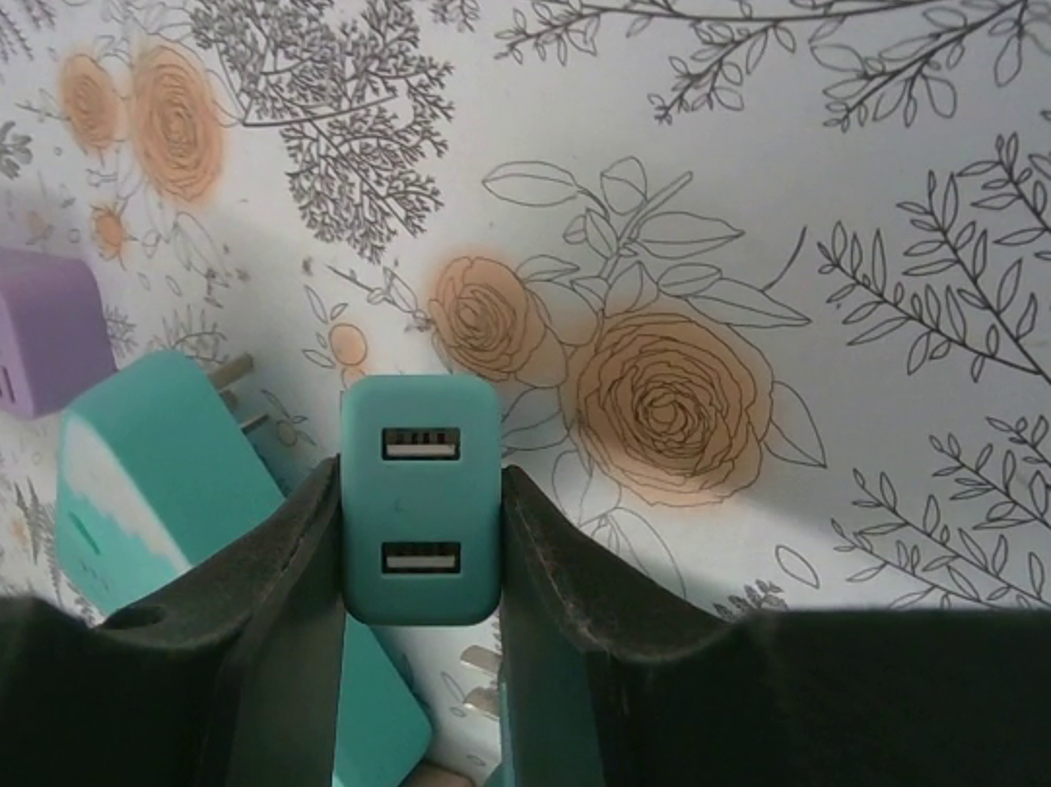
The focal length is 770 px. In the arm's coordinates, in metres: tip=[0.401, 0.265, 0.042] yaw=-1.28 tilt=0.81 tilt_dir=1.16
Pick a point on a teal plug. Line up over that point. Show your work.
Teal plug: at (164, 480)
Spot straight below the gripper: (501, 432)
Offset right in the image ≈ -0.065 m
Offset up in the image ≈ -0.016 m
Image right, in the arm's axes = (cos(yaw), sin(yaw)) = (cos(-1.28), sin(-1.28)) = (0.287, -0.958)
Image up, in the arm's axes = (-sin(yaw), cos(yaw)) = (0.958, 0.287)
Move = offset right · image right + offset up · image up = -0.065 · (0.287, -0.958) + (-0.016) · (0.958, 0.287) = (-0.034, 0.058) m
New position = tip + move = (0.401, 0.265) + (-0.034, 0.058) = (0.367, 0.323) m
Length of the move = √((-0.034)² + 0.058²) = 0.067 m
Already lined up (within 0.02 m)? 0.067 ≥ 0.02, so no
